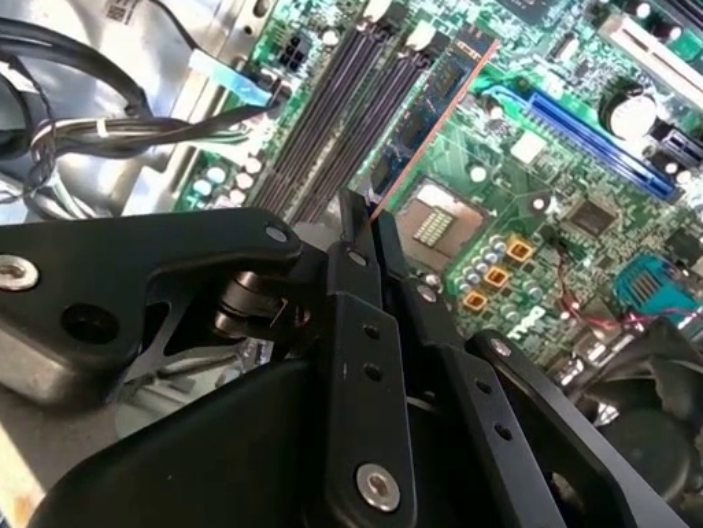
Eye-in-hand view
Query: depth from camera for the spot at (532, 325)
Measure in centimeters. A rough figure will do. Format: JSON
Result: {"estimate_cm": 32}
Query: In this picture, how far from the camera is the spot at (376, 257), in centimeters? A rough figure will do. Format: JSON
Result: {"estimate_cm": 14}
Query: Find the depth of the spot at (193, 15). Measure in centimeters. A rough figure will do. Format: JSON
Result: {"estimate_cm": 23}
Query: What's the distance to the spot at (381, 454) from the camera position, in centimeters? A rough figure will do. Format: JSON
Result: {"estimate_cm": 7}
